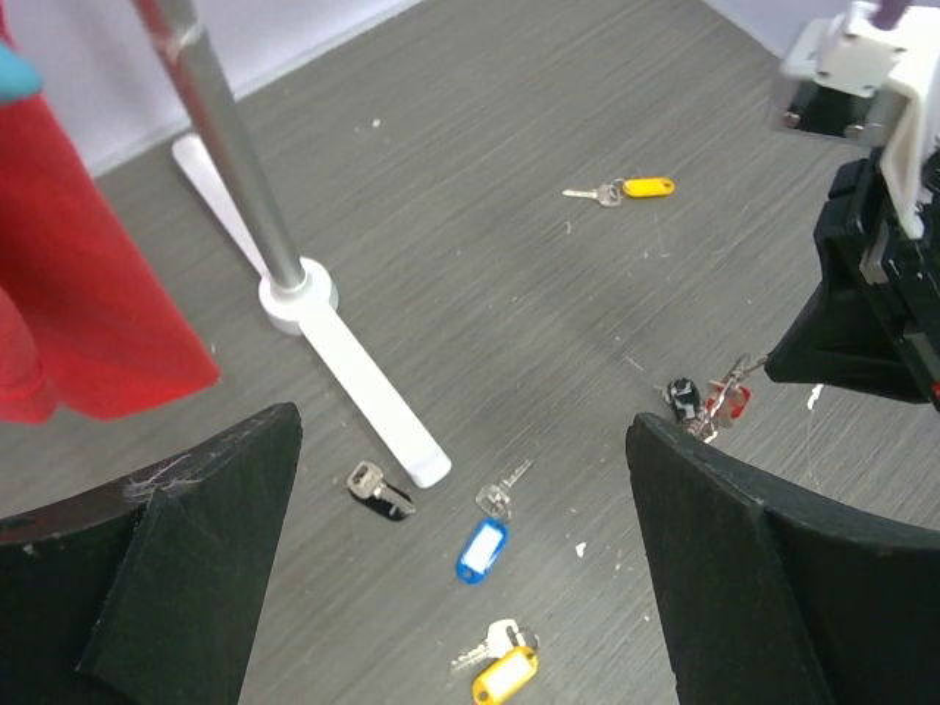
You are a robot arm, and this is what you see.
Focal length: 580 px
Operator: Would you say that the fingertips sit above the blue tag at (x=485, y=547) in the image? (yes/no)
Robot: yes
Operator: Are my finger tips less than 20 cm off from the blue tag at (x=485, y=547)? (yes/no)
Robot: no
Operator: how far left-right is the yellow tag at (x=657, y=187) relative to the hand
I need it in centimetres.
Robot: right: 17.2
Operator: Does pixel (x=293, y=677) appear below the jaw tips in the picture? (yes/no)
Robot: yes
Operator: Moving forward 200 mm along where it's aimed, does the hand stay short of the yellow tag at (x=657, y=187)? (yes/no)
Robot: yes
